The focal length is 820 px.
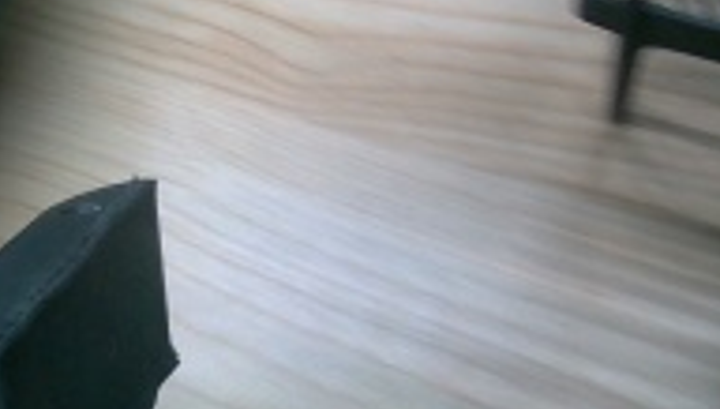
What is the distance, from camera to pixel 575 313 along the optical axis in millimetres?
117

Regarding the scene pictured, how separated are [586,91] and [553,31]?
0.048 feet

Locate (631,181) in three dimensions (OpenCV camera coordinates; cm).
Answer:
(4.3, -0.4, 12.7)

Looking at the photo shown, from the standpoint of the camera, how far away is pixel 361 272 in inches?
4.94

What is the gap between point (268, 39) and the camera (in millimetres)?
153

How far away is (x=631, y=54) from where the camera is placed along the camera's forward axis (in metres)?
0.110

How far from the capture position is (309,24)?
15.3cm

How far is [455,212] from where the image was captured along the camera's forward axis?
5.06 inches

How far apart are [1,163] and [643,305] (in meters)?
0.109

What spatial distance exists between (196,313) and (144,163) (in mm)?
31

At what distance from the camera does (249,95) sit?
14.6 cm

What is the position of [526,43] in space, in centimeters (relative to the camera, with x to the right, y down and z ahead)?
(3.0, -2.9, 14.4)

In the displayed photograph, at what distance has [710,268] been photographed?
0.118 m

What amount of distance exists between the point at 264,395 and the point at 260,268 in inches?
0.80

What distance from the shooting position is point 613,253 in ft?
0.398

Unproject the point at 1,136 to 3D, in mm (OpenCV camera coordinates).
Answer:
(-63, -12, 149)

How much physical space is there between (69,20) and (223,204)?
0.057 m
